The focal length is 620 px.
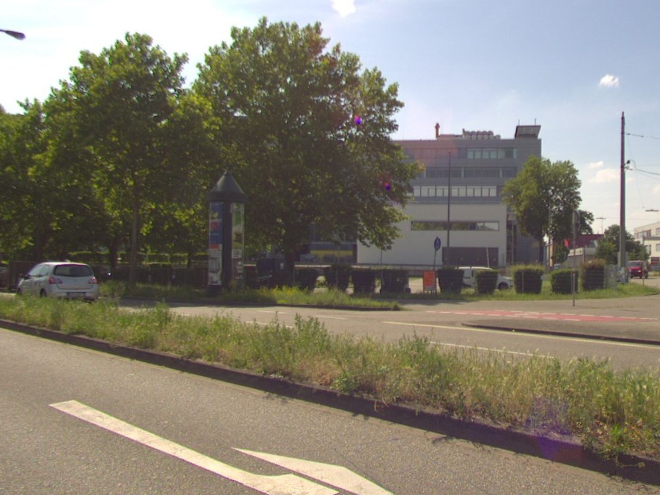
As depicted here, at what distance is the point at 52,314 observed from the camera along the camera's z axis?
530 inches

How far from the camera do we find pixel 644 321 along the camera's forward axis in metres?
17.0

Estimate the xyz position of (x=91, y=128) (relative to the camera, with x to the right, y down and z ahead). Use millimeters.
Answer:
(-10735, -5302, 30100)

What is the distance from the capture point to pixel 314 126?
34.4 meters

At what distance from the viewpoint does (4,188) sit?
40.5 m

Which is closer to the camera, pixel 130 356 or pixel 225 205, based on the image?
pixel 130 356

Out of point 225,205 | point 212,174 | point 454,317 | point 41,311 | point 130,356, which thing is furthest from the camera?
point 212,174

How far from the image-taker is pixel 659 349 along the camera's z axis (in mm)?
10816

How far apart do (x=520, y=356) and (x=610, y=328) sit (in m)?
6.31

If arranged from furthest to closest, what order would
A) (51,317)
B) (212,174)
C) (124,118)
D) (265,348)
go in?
(212,174)
(124,118)
(51,317)
(265,348)

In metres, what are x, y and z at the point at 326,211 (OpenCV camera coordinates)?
(-0.08, -1.93, 34.57)

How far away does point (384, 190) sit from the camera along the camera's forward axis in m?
36.6

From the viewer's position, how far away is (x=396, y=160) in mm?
38786

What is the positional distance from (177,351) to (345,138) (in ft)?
86.5

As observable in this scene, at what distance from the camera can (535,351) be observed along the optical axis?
416 inches

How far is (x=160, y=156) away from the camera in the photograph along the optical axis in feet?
103

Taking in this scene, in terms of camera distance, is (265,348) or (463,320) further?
(463,320)

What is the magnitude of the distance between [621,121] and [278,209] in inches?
808

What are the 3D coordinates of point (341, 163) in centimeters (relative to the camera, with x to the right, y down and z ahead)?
(74, -459, 3507)

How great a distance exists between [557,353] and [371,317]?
32.6ft

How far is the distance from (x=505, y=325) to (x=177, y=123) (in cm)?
2021

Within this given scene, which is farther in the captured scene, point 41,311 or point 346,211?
point 346,211

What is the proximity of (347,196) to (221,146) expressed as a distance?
858 centimetres
